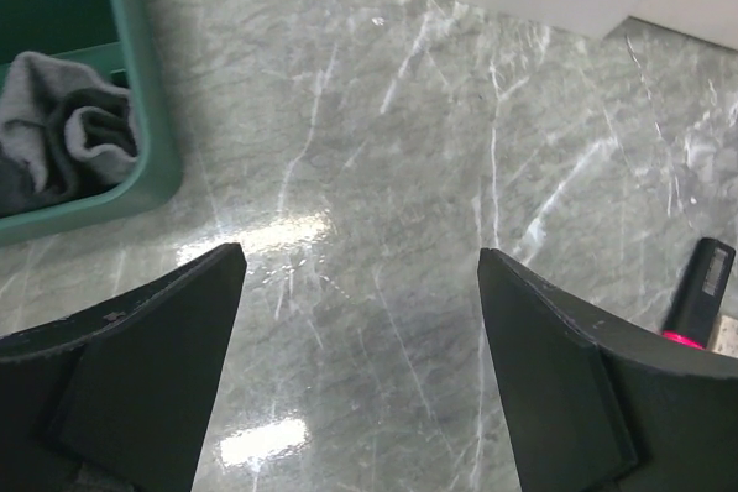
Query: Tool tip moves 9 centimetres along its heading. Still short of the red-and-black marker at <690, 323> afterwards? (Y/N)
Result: N.
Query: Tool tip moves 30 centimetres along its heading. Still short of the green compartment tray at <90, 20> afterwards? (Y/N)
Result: N.
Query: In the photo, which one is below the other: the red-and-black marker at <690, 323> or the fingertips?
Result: The red-and-black marker at <690, 323>.
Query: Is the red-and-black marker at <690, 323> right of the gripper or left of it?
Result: Right.
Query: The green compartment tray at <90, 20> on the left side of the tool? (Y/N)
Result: Y.
